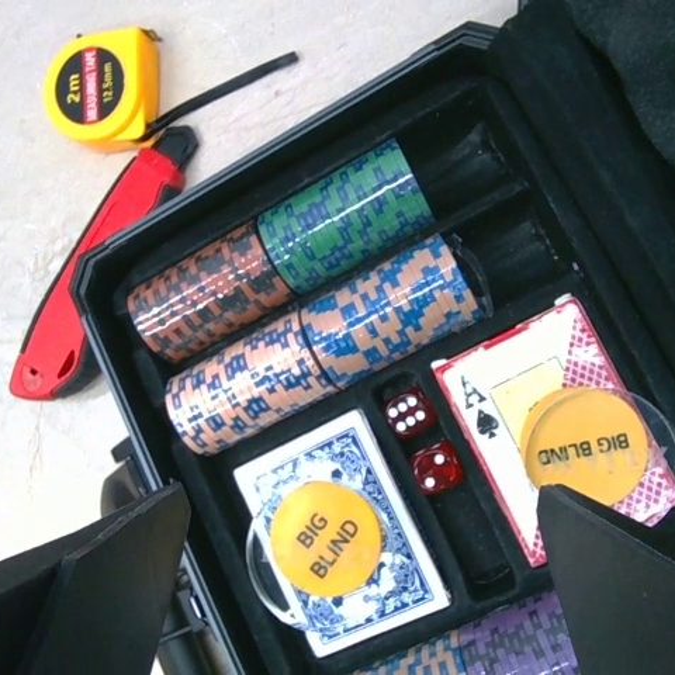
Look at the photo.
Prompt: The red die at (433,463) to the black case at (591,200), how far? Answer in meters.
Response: Approximately 0.122 m.

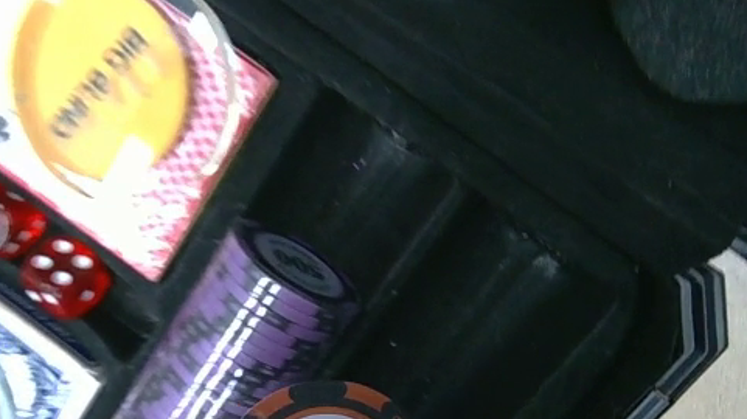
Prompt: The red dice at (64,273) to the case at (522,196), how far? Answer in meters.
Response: Approximately 0.129 m.

